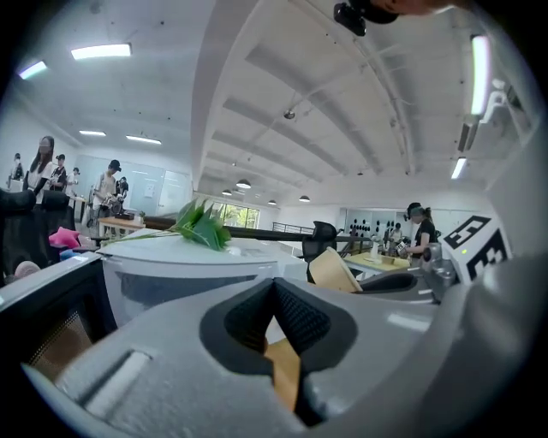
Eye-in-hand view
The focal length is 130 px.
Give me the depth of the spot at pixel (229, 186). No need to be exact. Its depth is about 6.16 m.
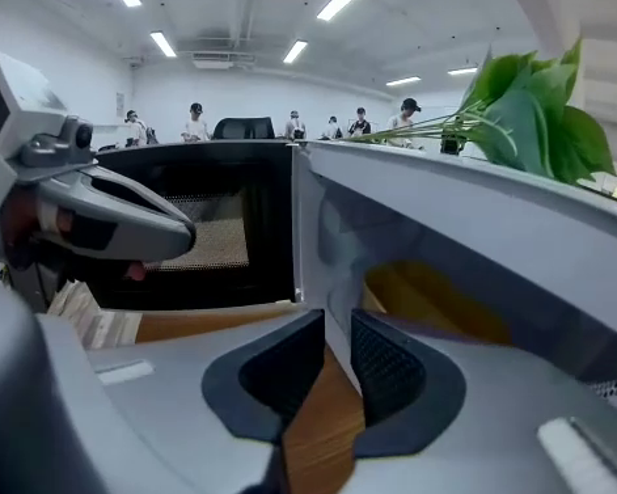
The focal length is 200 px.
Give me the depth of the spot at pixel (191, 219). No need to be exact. Its depth is about 0.24 m.
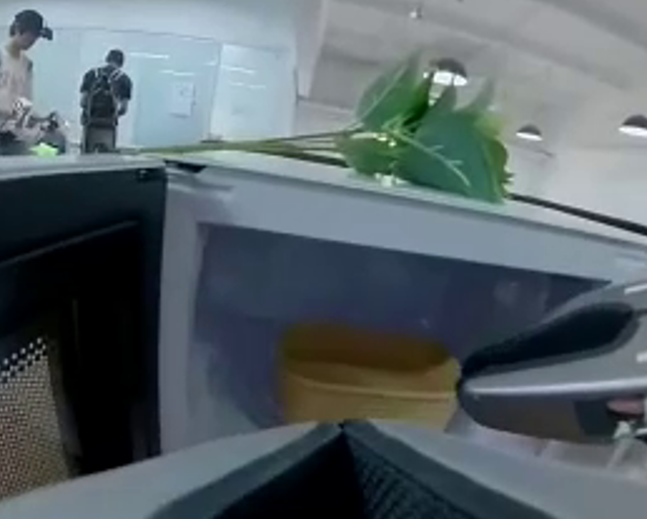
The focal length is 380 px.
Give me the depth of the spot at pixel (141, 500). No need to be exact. Its depth is about 0.06 m.
